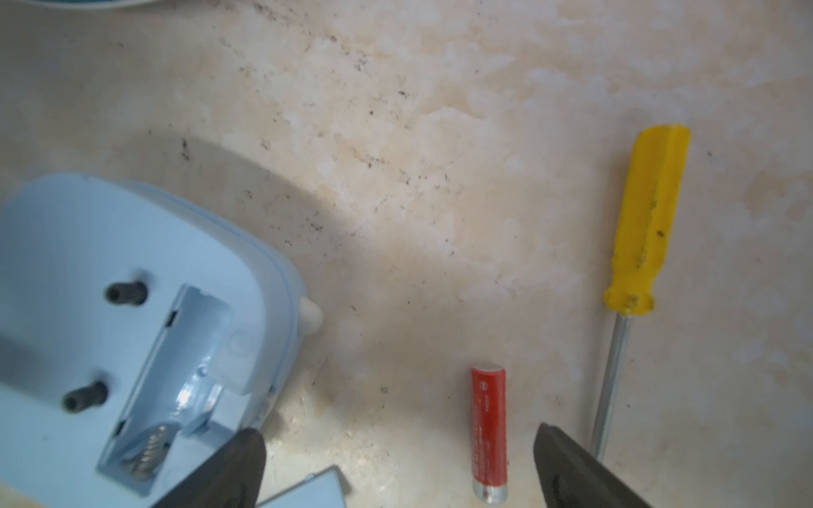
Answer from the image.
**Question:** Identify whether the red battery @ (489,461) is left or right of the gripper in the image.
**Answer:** Right.

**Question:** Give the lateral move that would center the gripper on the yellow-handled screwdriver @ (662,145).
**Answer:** 9.6 centimeters to the right.

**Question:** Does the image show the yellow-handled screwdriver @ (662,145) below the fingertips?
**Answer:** No.

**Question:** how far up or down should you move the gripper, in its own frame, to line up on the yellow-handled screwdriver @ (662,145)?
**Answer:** 7.9 centimeters up.

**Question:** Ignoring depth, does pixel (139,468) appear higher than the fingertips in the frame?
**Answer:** No.

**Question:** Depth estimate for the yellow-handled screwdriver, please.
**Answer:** 10.6 centimeters.

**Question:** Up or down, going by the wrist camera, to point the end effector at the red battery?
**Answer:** Down.

